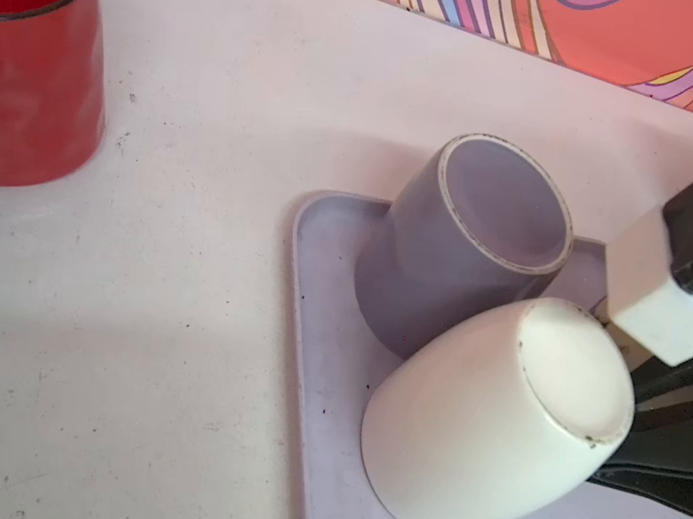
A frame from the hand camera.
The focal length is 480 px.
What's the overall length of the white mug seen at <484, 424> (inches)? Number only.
4.7
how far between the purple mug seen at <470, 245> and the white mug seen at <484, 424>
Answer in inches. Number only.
2.7
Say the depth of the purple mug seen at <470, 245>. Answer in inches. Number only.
7.9
